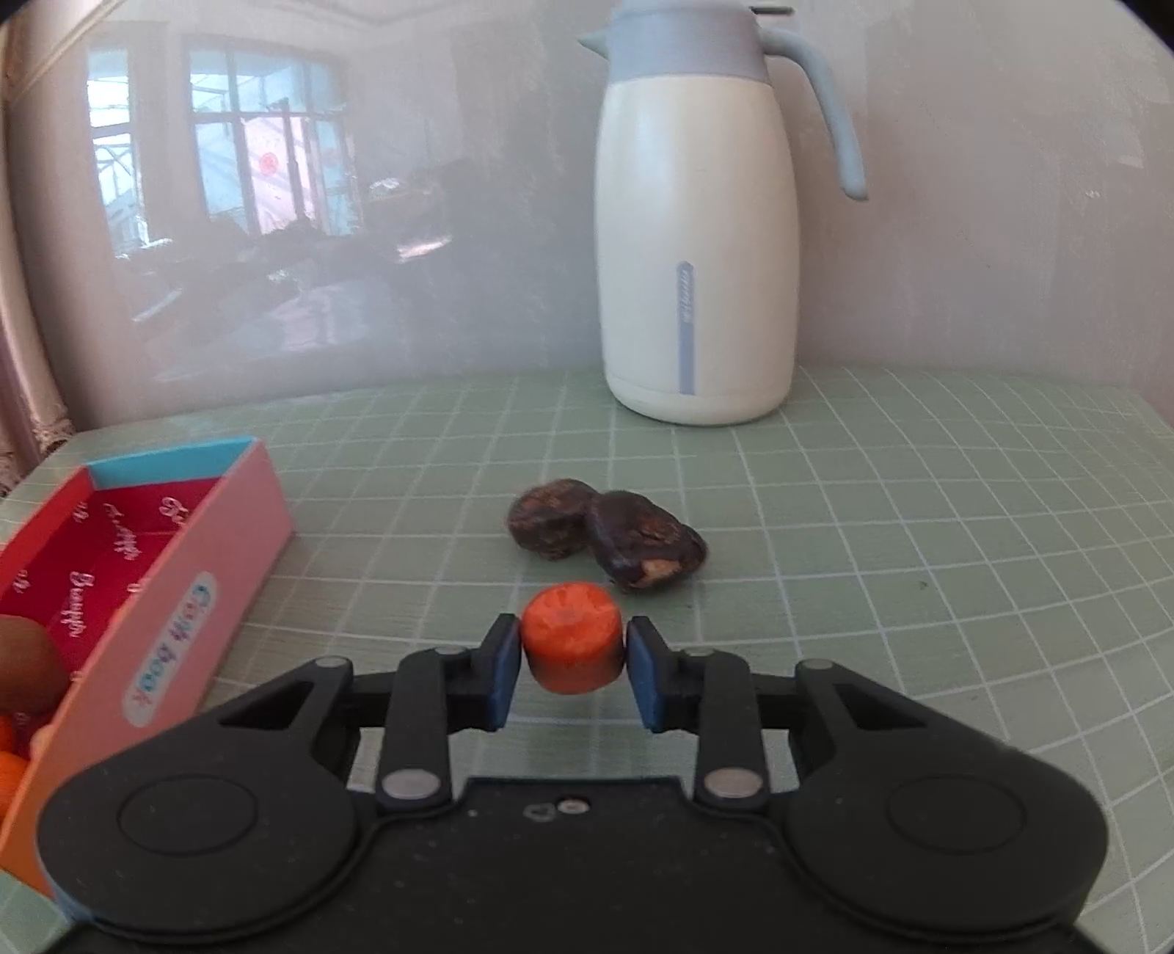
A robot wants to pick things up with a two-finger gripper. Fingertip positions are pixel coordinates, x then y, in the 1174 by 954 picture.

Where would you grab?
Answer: [[548, 596], [727, 528]]

